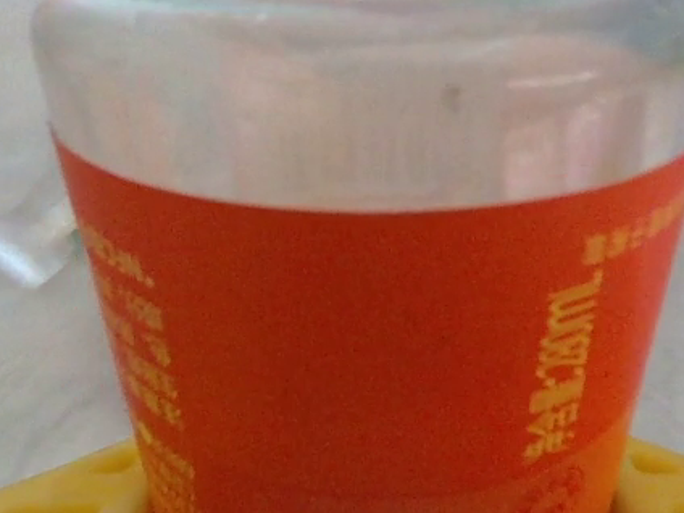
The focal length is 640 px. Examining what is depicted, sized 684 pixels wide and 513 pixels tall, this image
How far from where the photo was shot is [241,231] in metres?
0.045

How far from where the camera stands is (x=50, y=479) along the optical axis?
0.079 m

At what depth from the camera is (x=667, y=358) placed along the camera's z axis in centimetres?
42.6

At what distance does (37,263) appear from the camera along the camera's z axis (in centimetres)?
34.8

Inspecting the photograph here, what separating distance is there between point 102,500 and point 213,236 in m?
0.042

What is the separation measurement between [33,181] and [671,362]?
43.9 cm

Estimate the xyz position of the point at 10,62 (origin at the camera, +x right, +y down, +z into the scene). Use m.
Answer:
(-0.233, -0.137, 0.451)

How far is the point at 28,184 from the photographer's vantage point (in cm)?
40.7

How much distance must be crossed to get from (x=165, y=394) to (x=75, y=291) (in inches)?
13.79

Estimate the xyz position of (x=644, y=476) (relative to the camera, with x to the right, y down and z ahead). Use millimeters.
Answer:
(36, 26, 74)

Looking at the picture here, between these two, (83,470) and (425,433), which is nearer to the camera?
(425,433)

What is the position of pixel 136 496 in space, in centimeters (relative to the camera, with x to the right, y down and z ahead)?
(-2.3, 2.7, 7.4)

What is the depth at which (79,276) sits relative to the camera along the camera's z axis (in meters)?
0.383

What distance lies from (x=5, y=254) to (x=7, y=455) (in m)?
0.103

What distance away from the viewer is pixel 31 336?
363 mm

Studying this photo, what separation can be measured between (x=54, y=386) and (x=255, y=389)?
1.115ft

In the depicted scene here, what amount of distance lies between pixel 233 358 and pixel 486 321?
21 millimetres

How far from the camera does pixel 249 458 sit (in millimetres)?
57

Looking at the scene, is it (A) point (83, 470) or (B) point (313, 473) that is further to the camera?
(A) point (83, 470)

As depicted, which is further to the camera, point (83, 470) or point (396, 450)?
point (83, 470)

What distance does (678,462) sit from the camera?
0.080 meters
